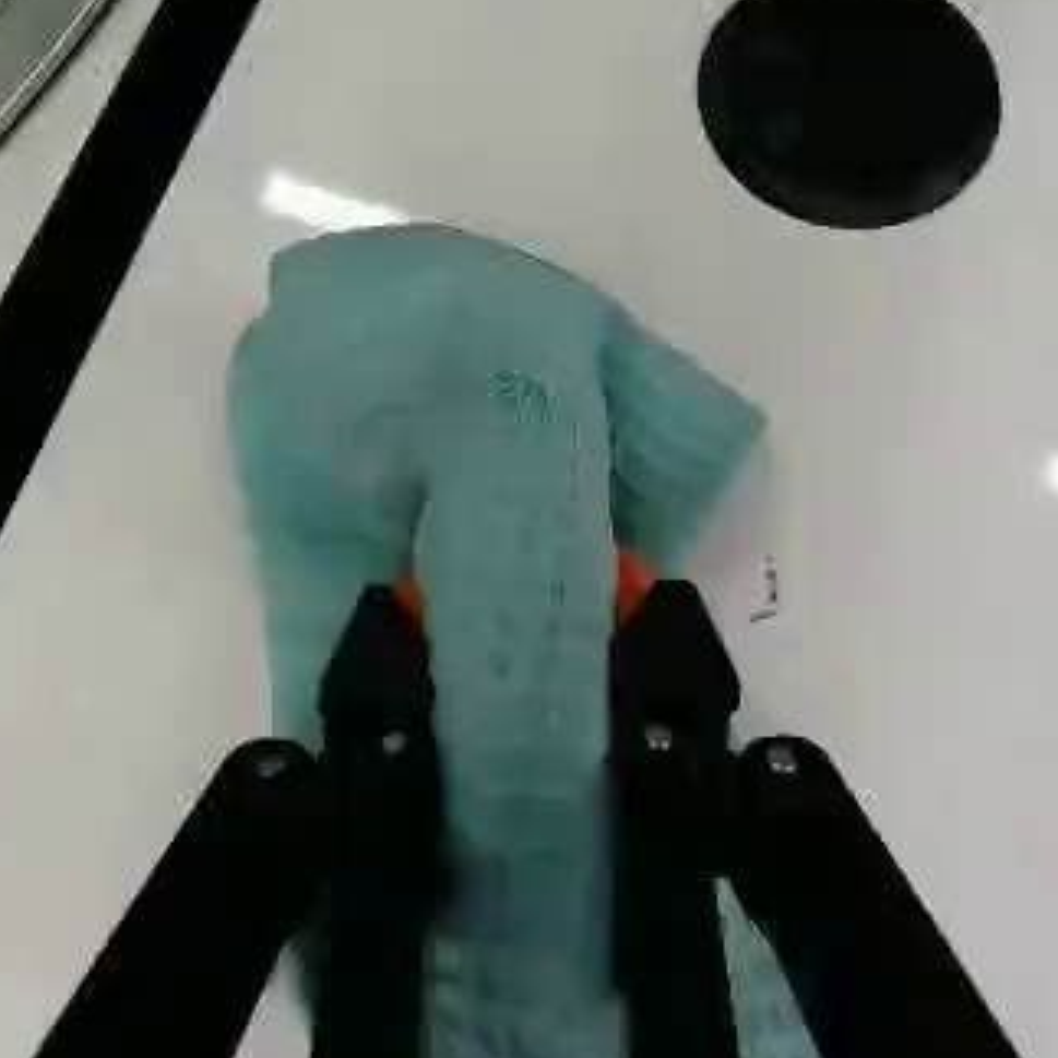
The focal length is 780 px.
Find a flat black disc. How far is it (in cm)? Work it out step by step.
Location: (846, 99)
Endpoints: (699, 96), (1000, 96)
Span in pixels = 1000 - 699 = 301 px
Actual span: about 9.0 cm
Distance = focal length * actual span / span in pixels = 780 * 9.0 / 301 = 23.3 cm
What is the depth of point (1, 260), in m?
0.290
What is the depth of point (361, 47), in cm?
24.4
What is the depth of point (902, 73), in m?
0.234
